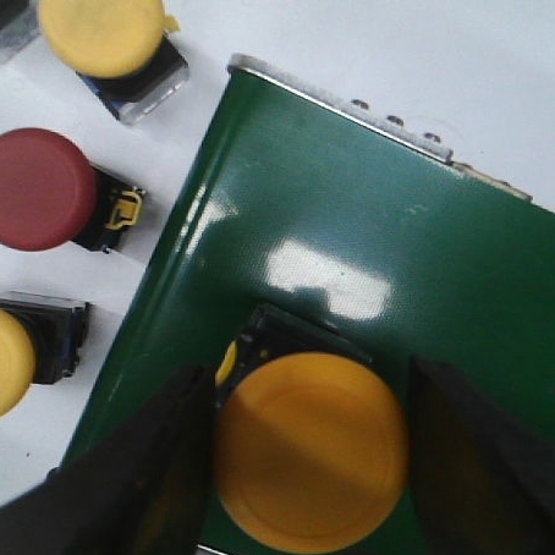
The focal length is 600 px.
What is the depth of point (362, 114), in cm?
19.8
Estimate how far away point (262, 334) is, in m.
0.17
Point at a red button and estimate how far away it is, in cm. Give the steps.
Position in the image: (32, 182)
Endpoints: (32, 128), (32, 249)
Apparent span = 249 − 128 = 121 px
True span ≈ 3.7 cm
Depth = focal length × true span / apparent span = 600 × 3.7 / 121 = 18.3 cm
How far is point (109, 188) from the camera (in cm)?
22.2
